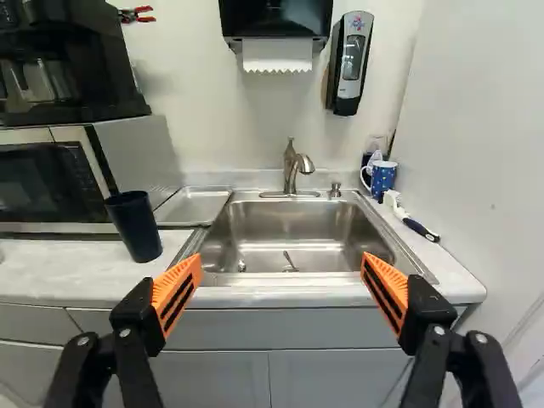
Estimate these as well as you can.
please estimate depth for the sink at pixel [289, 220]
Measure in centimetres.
87.3 centimetres
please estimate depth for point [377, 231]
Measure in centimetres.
64.3 centimetres
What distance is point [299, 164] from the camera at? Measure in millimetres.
645 millimetres
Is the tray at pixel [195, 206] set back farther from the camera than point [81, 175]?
yes
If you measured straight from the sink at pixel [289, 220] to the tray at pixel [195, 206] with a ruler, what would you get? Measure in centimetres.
38.4 centimetres
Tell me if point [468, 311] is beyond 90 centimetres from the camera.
no
